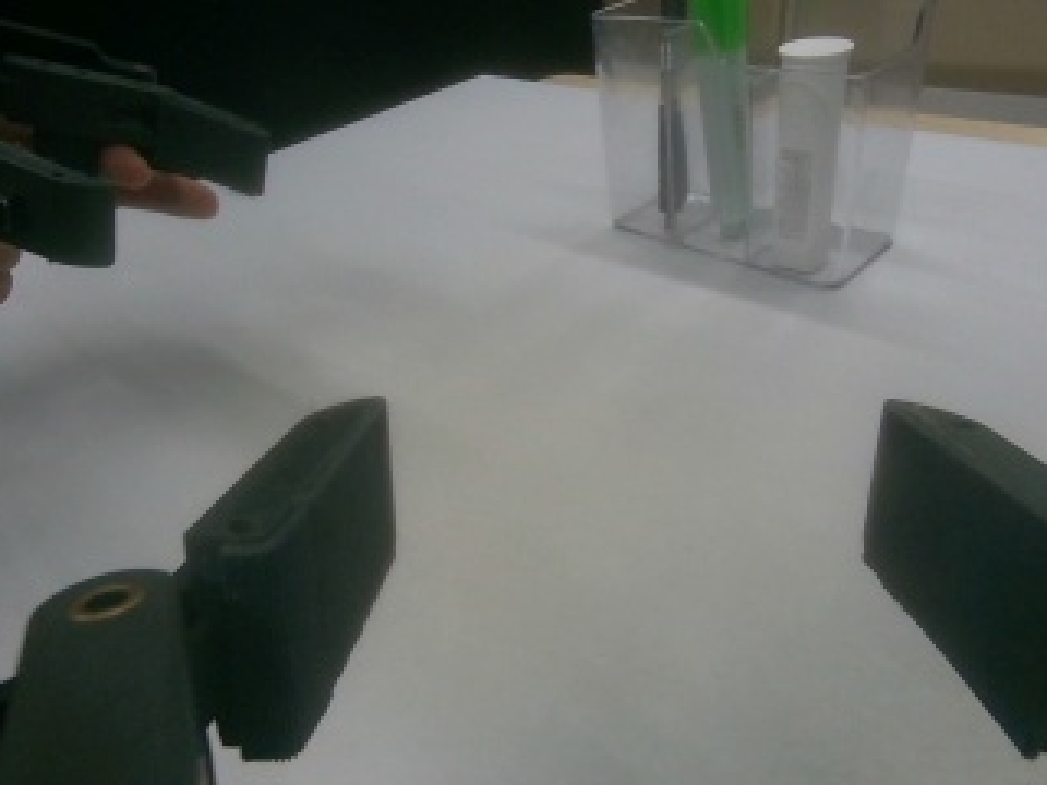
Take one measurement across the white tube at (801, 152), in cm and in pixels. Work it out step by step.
True span ~ 2.1 cm
Edge pixels: (779, 150), (834, 156)
Apparent span = sqrt((834 - 779)**2 + (156 - 150)**2) = 55 px
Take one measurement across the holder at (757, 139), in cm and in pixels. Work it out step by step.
True span ~ 13.2 cm
Edge pixels: (606, 143), (907, 143)
Apparent span = 907 - 606 = 301 px
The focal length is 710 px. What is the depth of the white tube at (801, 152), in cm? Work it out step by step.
Distance from the camera = focal length * true span / apparent span = 710 * 2.1 / 55 = 27.1 cm
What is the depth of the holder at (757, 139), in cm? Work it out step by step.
Distance from the camera = focal length * true span / apparent span = 710 * 13.2 / 301 = 31.1 cm
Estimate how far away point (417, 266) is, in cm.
36.3
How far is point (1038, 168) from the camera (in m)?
0.373
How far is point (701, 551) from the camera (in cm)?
20.0
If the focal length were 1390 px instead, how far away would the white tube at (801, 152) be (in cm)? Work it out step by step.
Distance from the camera = focal length * true span / apparent span = 1390 * 2.1 / 55 = 53.1 cm
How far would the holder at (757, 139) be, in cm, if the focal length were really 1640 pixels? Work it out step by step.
Distance from the camera = focal length * true span / apparent span = 1640 * 13.2 / 301 = 71.9 cm
